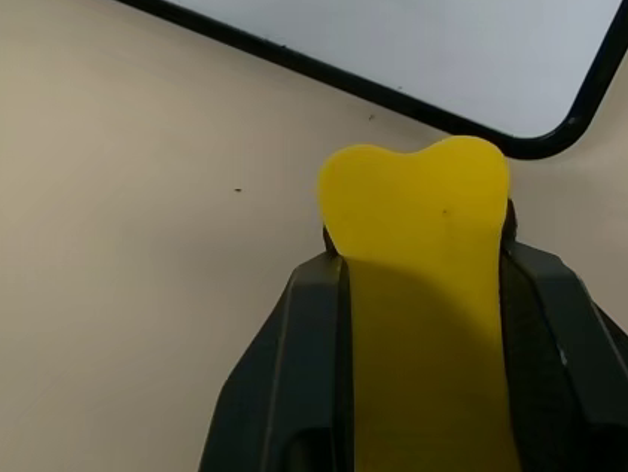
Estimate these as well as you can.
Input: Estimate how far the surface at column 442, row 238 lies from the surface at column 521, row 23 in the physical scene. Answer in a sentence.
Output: The distance is about 0.057 m.
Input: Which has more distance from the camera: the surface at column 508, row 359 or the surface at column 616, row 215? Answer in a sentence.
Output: My answer is the surface at column 616, row 215.
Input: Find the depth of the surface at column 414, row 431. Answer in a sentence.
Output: It's 0.086 m away.
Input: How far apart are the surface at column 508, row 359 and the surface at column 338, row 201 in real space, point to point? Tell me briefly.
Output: Somewhere around 0.034 m.
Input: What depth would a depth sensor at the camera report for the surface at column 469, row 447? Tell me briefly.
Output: Depth: 0.084 m.
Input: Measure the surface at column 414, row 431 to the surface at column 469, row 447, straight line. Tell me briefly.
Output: About 0.008 m.
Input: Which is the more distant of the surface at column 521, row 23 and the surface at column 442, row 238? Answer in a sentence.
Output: My answer is the surface at column 521, row 23.
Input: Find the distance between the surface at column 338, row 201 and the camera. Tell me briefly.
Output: About 0.091 m.
